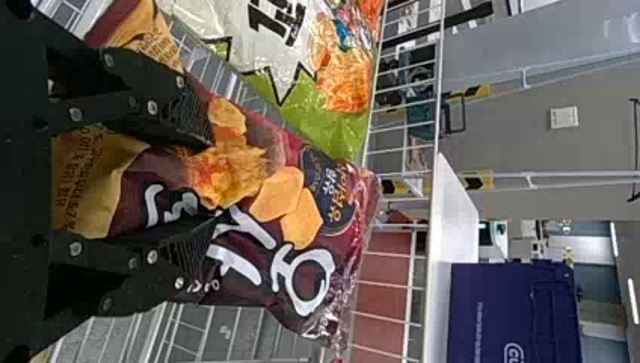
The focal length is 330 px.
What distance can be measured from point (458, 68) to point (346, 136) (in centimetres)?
217.8

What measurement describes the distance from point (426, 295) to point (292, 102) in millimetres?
846

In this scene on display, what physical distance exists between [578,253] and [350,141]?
29.307ft

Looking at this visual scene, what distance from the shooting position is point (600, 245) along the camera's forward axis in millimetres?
6886

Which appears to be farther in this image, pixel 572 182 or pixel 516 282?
pixel 572 182

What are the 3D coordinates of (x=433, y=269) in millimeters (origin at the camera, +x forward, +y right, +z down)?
(990, 330, 272)

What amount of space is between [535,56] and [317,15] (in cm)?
213.4

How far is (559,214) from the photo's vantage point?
210.7 centimetres

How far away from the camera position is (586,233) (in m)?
7.144

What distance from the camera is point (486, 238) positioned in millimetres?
2711

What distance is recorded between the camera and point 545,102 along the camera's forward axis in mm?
1904

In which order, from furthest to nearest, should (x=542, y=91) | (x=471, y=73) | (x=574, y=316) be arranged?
(x=471, y=73) → (x=542, y=91) → (x=574, y=316)

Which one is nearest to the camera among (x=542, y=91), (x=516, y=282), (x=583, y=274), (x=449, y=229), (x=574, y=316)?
(x=574, y=316)

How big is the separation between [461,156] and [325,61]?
6.649 feet

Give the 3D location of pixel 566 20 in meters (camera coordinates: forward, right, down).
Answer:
(1.665, 1.240, -0.817)

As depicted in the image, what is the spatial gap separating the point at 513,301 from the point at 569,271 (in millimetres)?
165

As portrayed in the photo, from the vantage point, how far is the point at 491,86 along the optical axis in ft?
7.062

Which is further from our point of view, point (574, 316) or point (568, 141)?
point (568, 141)

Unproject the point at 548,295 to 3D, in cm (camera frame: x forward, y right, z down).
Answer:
(88.0, 60.6, 31.3)

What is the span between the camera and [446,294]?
103.4cm

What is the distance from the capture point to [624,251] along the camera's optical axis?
5.934 meters

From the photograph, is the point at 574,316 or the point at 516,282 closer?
the point at 574,316

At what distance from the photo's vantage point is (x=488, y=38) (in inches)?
74.77
